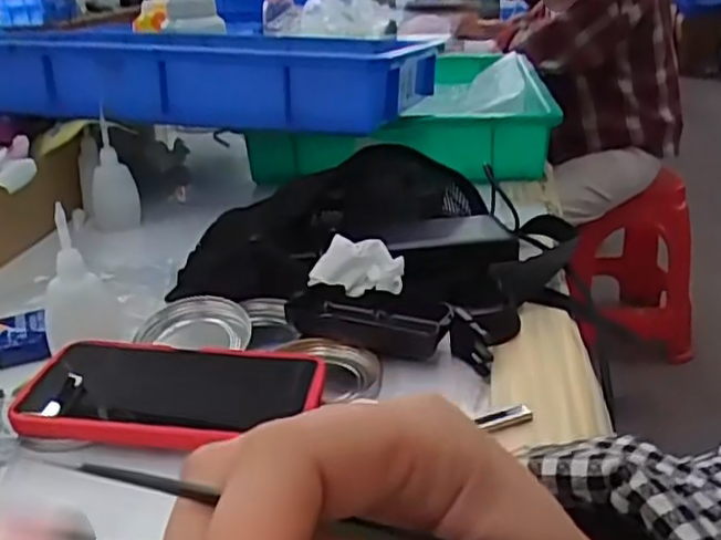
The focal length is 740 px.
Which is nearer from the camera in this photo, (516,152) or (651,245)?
(516,152)

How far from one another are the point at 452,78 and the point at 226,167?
0.46 m

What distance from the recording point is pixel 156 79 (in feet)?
2.24

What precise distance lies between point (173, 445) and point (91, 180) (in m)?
0.43

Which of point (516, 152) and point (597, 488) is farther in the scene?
point (516, 152)

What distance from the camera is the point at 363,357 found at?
48.5cm

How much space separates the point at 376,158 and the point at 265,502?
533mm

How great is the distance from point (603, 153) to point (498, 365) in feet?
4.63

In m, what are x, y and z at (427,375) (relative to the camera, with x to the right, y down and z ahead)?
(0.043, 0.068, 0.477)

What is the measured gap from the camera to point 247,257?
0.55m

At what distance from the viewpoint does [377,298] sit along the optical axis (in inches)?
20.47

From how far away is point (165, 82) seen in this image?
2.249 feet

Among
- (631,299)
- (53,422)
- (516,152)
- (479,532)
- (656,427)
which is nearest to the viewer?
(479,532)

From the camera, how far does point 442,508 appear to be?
0.15m

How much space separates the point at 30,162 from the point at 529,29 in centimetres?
121.8

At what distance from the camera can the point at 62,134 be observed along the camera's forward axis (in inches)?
28.23

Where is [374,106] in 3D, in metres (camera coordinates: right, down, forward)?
(0.014, -0.164, 0.739)

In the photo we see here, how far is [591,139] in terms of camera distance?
1737 mm

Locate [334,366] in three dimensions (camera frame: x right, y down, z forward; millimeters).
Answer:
(-17, 63, 478)

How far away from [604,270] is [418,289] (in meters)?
1.67

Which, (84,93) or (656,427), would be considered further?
(656,427)

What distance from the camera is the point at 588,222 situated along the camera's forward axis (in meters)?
1.84

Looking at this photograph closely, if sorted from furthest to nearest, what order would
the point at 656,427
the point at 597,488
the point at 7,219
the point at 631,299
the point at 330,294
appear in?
the point at 631,299, the point at 656,427, the point at 7,219, the point at 330,294, the point at 597,488
